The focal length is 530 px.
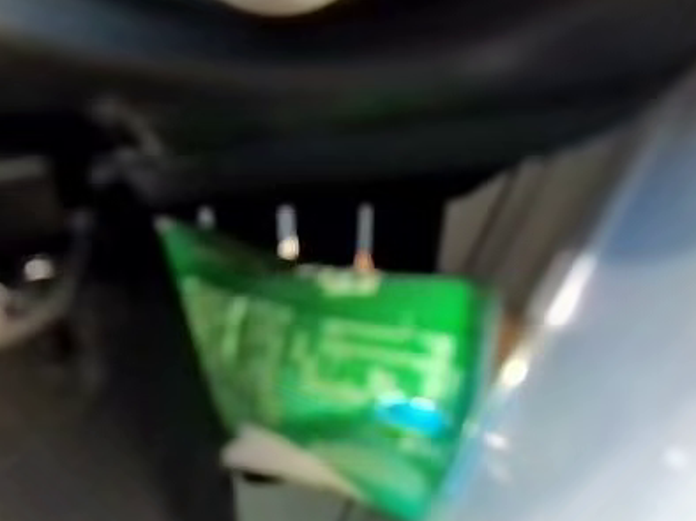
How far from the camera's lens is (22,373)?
0.052m

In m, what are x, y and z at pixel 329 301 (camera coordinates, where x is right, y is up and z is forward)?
(-0.003, -0.006, 0.082)

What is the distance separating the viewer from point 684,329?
140 mm

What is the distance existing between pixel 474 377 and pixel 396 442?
14mm

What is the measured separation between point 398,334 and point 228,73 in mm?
43

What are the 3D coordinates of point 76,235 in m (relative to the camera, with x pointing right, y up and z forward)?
(-0.028, 0.003, 0.054)

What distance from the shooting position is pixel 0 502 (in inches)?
2.27

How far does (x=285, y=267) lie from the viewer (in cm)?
8.8

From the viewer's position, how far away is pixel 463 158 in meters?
0.063

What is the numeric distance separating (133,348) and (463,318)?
44 mm

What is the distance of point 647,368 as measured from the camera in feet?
0.464

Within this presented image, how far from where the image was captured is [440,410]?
2.84 inches

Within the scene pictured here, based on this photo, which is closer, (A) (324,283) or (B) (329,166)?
(B) (329,166)

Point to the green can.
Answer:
(338,366)

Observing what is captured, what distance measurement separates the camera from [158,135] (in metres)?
0.055

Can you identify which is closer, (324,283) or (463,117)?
(463,117)

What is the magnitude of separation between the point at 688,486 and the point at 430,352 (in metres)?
0.105

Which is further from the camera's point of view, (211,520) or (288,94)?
(211,520)
